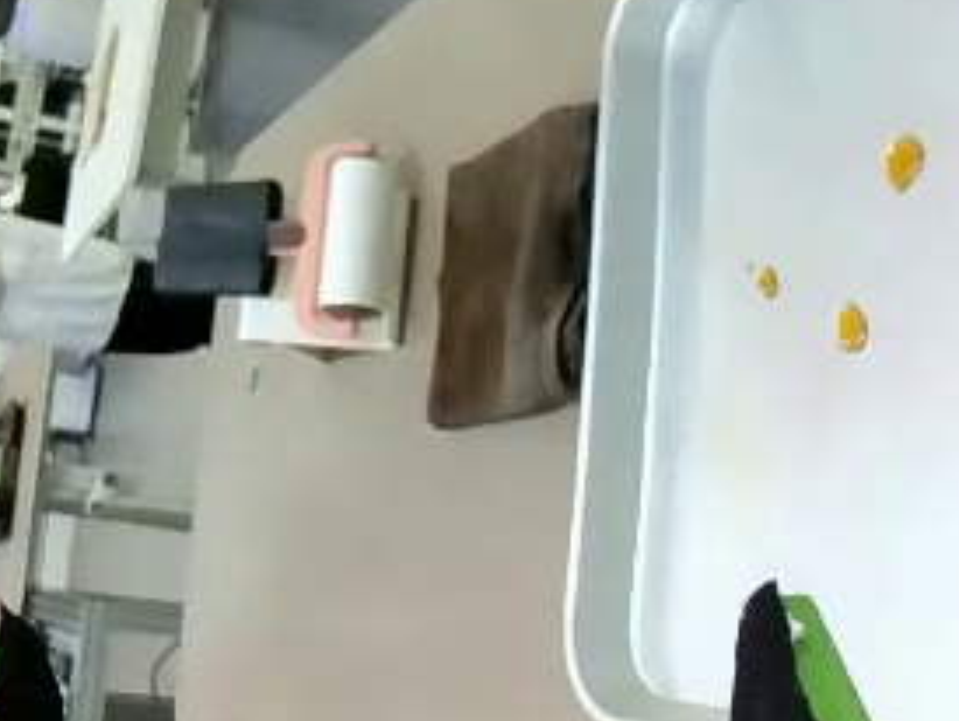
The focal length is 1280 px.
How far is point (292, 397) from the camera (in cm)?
103.7
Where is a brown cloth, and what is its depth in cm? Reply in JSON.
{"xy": [519, 201], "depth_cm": 69.4}
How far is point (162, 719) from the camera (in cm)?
246.1
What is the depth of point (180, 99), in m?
2.119
